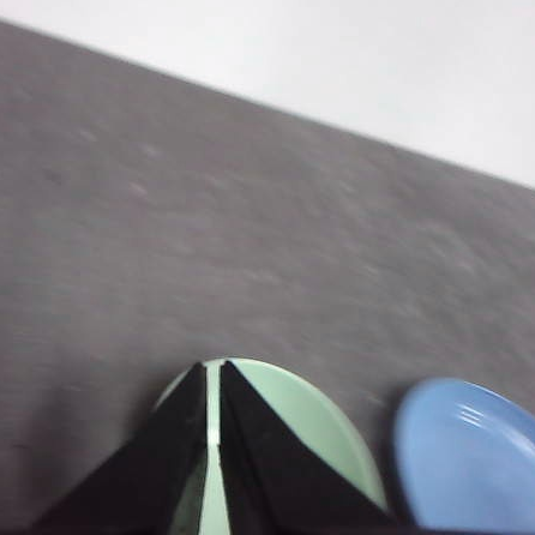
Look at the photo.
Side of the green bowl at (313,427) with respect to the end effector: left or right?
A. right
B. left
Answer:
A
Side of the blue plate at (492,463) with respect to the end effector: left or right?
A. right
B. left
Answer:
A
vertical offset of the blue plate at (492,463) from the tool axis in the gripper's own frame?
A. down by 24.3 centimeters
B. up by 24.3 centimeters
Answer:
A
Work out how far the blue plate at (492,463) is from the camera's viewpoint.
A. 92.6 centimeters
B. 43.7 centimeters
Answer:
B
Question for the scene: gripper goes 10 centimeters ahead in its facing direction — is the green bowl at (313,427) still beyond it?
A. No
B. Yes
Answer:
B
